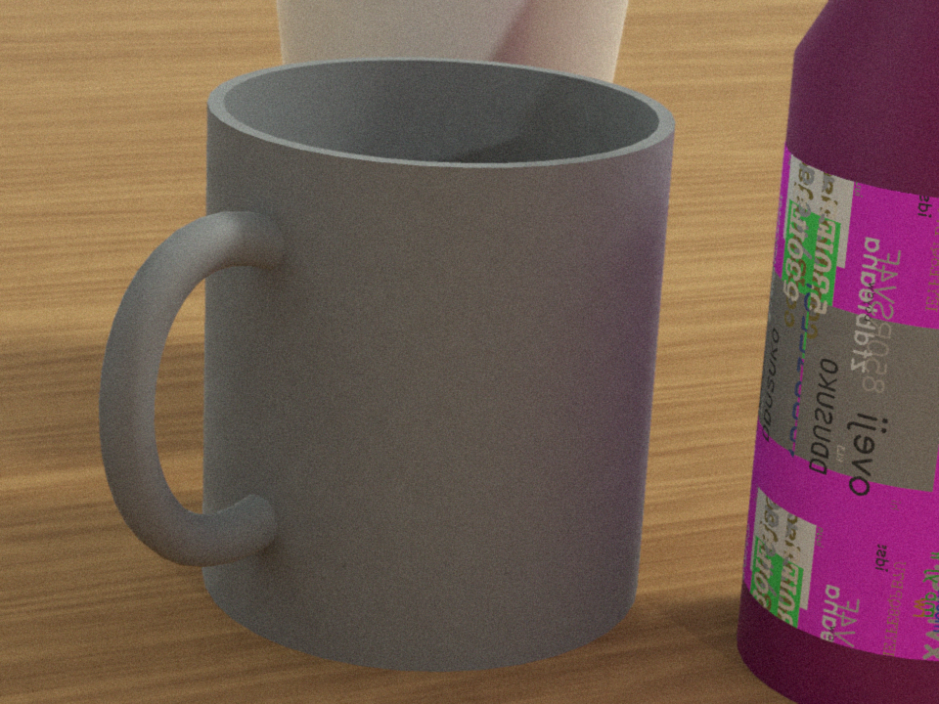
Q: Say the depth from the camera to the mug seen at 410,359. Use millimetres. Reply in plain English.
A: The mug seen at 410,359 sits about 407 millimeters away.
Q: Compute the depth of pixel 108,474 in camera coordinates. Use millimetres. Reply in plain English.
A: Maybe 401 millimeters.
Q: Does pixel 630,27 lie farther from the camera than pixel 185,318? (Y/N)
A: Y
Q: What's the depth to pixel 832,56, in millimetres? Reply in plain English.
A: Looks like 391 millimeters.
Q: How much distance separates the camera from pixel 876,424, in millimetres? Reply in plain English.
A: 398 millimeters from the camera.
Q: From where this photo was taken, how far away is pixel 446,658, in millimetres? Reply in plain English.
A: The camera is 427 millimeters from pixel 446,658.
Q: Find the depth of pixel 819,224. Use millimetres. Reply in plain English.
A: 397 millimeters.
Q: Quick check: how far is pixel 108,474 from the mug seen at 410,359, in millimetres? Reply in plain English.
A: Just about 58 millimeters.
